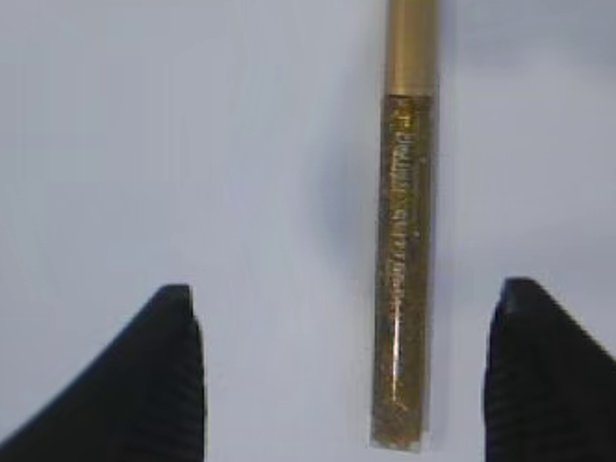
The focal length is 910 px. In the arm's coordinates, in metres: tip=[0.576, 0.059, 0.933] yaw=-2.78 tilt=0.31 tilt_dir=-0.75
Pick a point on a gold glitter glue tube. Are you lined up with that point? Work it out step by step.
Gold glitter glue tube: pixel (409, 101)
Where the gripper would land: (397, 144)
Gap right in the picture ≈ 0.003 m
Gap up in the picture ≈ 0.012 m
Picture right, in the arm's axes = (cos(yaw), sin(yaw)) = (cos(-2.78), sin(-2.78)) = (-0.935, -0.354)
Picture up, in the arm's axes = (-sin(yaw), cos(yaw)) = (0.354, -0.935)
Move = gap right × picture right + gap up × picture up = 0.003 × (-0.935, -0.354) + 0.012 × (0.354, -0.935) = (0.001, -0.012) m
New position = tip + move = (0.576, 0.059) + (0.001, -0.012) = (0.577, 0.047) m
Distance to move = √(0.001² + (-0.012)²) = 0.012 m
Lined up (within 0.02 m)? 0.012 < 0.02, so yes
